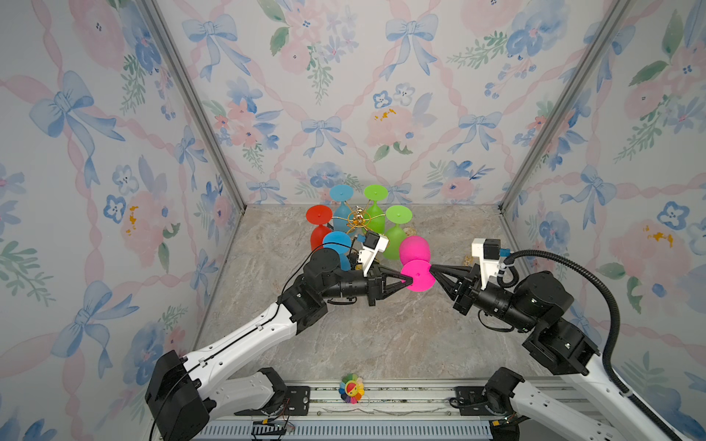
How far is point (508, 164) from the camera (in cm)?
109.8
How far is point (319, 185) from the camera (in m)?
1.185
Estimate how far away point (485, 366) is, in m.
0.821
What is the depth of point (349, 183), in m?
1.181
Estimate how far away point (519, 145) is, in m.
1.036
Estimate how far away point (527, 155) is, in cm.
105.9
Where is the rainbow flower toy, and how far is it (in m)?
(351, 388), 0.766 m
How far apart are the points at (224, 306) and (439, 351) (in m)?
0.722
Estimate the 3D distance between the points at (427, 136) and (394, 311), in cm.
64.4
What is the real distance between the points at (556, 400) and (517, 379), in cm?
8.6
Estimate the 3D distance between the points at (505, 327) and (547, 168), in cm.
59.2
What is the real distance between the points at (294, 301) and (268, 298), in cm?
46.0
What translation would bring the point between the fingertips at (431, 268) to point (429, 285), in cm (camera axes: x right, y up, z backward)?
0.0, -3.9, -1.3
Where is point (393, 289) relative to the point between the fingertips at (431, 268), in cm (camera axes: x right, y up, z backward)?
-7.8, -4.7, -1.5
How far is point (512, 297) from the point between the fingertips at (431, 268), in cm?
15.8
